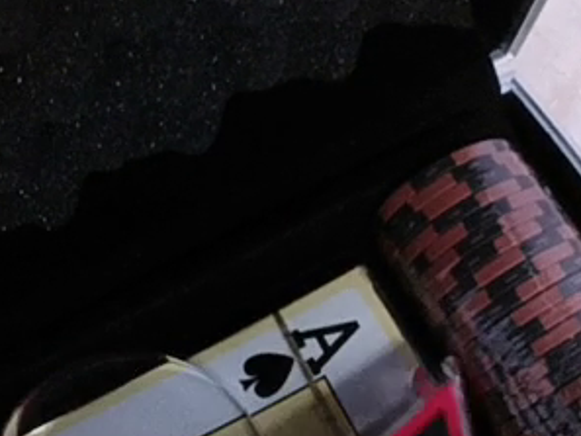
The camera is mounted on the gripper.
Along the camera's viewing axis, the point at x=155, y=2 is 0.097 meters out.
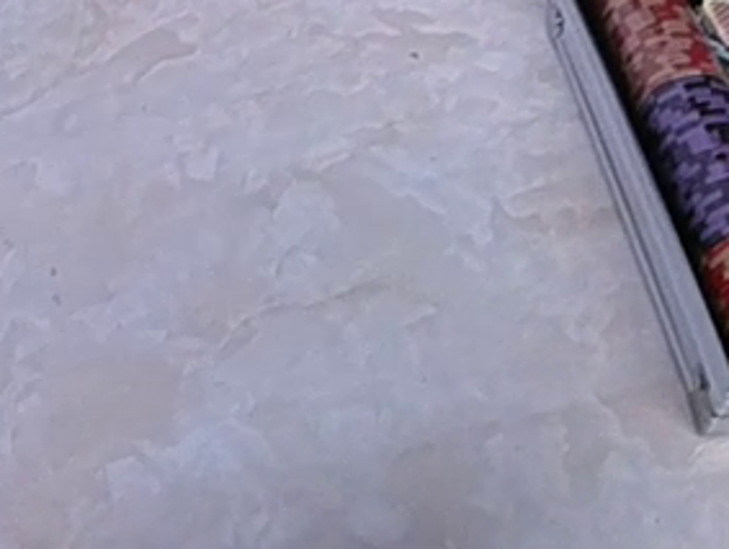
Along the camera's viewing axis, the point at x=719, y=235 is 0.274 meters out.
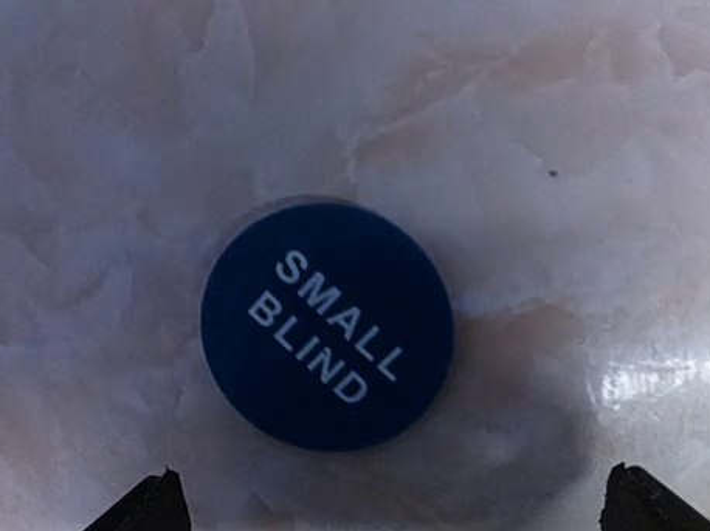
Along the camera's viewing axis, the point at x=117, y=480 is 0.119 meters out.
